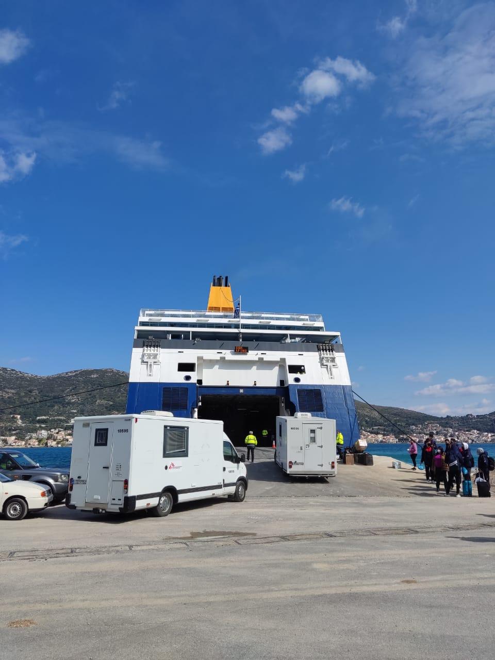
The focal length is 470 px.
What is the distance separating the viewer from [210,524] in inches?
422

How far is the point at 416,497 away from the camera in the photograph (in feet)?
52.5

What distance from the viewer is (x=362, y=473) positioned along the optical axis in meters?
21.0

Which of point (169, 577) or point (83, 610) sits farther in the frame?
point (169, 577)

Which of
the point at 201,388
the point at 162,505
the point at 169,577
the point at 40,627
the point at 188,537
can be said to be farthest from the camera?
the point at 201,388

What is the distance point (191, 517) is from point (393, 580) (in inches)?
253

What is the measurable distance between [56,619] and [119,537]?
4608 millimetres

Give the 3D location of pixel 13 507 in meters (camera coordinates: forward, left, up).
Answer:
(11.36, 5.63, -4.28)

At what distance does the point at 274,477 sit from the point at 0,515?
10585 millimetres

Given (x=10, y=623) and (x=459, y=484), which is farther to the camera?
(x=459, y=484)

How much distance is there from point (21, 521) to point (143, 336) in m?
19.8

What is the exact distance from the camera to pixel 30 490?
37.5ft

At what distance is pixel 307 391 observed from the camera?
26.4m

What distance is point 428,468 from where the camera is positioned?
20.2m

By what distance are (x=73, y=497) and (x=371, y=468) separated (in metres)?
15.4

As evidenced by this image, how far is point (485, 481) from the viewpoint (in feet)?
53.7

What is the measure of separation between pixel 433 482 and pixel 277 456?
663cm

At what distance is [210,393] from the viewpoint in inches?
1053

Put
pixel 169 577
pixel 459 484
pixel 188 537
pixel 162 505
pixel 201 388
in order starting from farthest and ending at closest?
pixel 201 388 > pixel 459 484 > pixel 162 505 > pixel 188 537 > pixel 169 577

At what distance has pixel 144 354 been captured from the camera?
87.6ft

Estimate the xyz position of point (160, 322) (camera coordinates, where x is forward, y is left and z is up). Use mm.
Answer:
(31094, 5727, 493)

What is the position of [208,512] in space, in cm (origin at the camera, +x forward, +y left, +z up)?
(1237, 103, -479)

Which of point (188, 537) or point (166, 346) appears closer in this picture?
point (188, 537)
